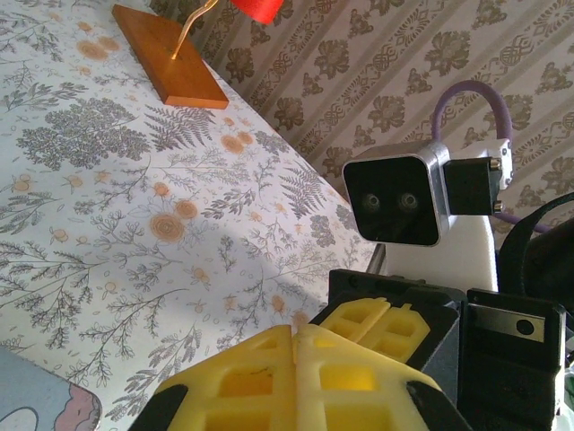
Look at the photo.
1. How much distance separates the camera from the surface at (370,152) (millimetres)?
160 millimetres
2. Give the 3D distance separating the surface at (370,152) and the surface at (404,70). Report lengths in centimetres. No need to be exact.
51 centimetres
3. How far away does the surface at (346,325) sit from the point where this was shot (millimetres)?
135 millimetres
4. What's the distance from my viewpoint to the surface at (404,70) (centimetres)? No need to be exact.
59 centimetres
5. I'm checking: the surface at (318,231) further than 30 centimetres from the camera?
yes
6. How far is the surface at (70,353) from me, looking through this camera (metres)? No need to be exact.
0.28 metres
